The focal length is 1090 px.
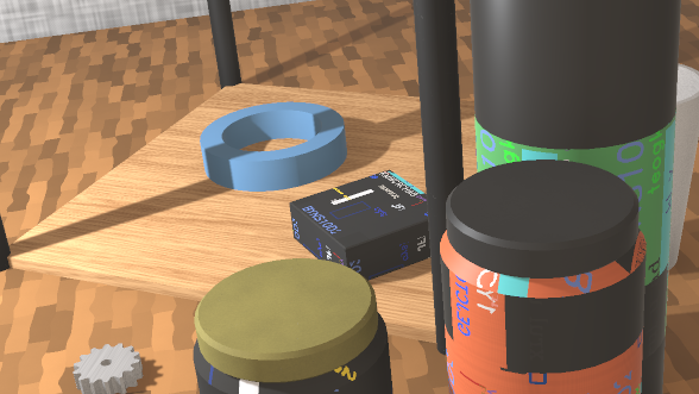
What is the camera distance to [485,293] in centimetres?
40.6

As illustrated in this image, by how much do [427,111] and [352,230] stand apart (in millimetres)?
146

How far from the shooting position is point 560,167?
445mm

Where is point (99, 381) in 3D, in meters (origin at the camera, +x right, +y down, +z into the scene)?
(-0.136, 0.100, 0.589)

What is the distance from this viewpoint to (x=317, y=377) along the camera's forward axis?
1.482 feet

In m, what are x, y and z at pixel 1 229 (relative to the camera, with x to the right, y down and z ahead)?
(-0.231, 0.021, 0.722)

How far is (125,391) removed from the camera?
1.944ft

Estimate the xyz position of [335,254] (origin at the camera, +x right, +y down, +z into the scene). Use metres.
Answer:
(-0.008, 0.034, 0.656)

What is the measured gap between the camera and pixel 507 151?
47.0 cm

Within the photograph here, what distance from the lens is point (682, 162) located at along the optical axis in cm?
61.3

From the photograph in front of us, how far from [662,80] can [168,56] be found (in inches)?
28.29

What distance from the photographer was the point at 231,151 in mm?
790

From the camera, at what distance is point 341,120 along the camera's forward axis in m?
0.82

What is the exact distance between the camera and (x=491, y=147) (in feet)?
1.57
